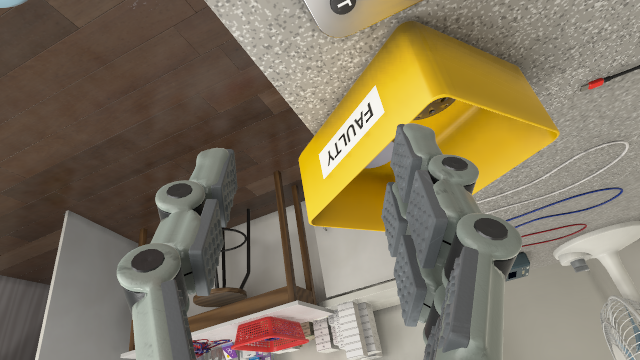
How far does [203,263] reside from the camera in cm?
10.2

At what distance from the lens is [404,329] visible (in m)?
2.04

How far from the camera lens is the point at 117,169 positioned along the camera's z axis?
1.85 meters

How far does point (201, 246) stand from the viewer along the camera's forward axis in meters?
0.10

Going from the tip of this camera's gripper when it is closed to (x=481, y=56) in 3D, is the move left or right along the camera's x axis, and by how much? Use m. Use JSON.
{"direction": "right", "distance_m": 0.141}

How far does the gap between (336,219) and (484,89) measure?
0.652 feet

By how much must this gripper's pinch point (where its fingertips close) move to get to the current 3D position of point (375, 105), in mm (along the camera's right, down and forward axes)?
(48, -61, 164)

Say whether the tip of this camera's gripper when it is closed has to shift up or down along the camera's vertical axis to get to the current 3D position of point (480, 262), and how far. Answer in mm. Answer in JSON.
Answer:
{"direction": "down", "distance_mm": 18}

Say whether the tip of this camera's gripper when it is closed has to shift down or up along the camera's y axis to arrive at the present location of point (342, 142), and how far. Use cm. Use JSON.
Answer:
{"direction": "up", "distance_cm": 3.5}

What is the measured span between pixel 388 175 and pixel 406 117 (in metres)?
0.22

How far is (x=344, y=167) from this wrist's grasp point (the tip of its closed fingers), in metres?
0.20

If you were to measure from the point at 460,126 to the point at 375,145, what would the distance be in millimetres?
163

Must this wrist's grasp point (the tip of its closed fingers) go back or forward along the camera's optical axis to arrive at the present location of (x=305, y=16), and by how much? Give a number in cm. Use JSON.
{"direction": "forward", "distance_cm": 13.7}

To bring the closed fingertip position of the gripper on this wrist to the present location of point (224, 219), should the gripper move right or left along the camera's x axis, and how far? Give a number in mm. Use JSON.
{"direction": "left", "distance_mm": 31}

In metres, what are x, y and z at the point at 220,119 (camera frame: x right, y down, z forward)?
(-0.438, -0.266, 1.670)

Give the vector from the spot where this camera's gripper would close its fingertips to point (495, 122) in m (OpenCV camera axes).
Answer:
(0.179, -0.058, 0.235)

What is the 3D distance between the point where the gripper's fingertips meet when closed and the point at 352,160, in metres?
0.19

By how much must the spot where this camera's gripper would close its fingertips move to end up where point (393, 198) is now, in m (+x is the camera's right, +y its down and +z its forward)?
(0.031, 0.007, 0.000)

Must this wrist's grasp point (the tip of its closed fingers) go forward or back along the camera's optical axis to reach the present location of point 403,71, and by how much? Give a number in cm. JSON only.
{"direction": "forward", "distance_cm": 13.9}

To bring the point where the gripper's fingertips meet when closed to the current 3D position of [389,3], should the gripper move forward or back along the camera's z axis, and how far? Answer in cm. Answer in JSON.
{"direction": "forward", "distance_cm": 11.9}
